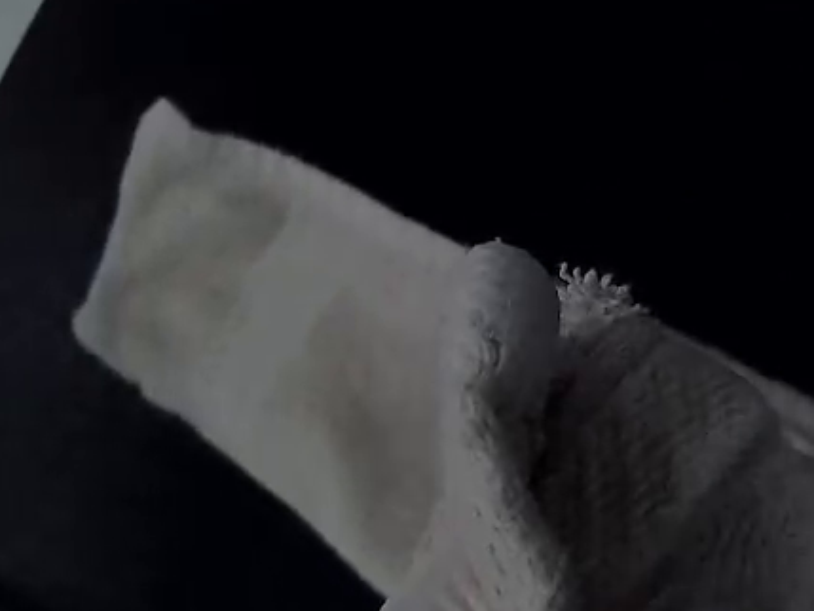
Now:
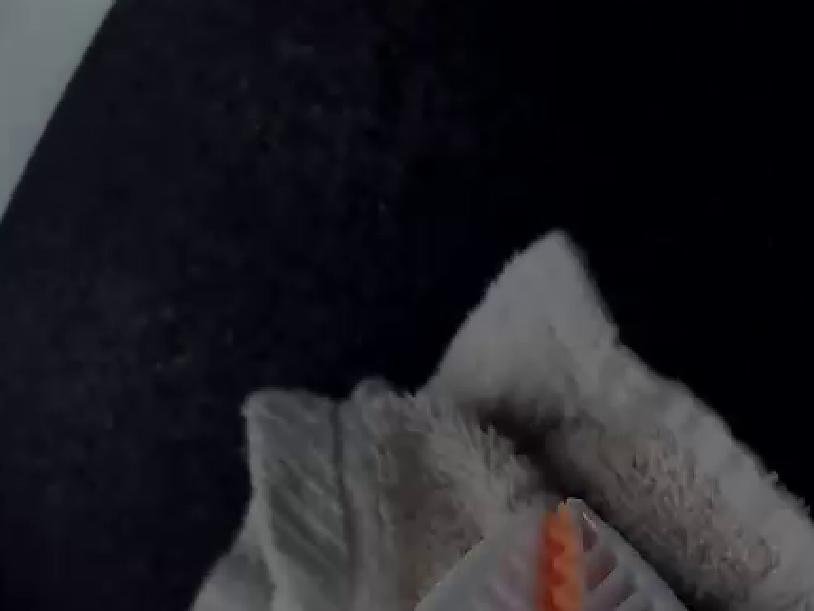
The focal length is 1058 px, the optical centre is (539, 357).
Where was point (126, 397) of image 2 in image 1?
[13, 322]
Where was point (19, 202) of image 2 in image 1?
out of view
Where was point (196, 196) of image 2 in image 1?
[49, 192]
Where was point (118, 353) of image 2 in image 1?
[6, 301]
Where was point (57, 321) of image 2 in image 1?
out of view
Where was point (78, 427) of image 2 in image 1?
out of view
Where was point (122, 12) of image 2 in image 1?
out of view
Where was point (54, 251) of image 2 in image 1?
out of view
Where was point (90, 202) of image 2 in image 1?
out of view
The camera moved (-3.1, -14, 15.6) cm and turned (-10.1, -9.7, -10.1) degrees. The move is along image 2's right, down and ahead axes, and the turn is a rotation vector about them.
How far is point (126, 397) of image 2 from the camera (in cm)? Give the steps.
Same point in image 1: (13, 322)
Lens distortion: too large to triangulate
Depth by eye ≈ 28.9 cm
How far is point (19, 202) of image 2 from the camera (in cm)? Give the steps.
Same point in image 1: out of view, so can't triangulate
Depth by eye ≈ 36.7 cm
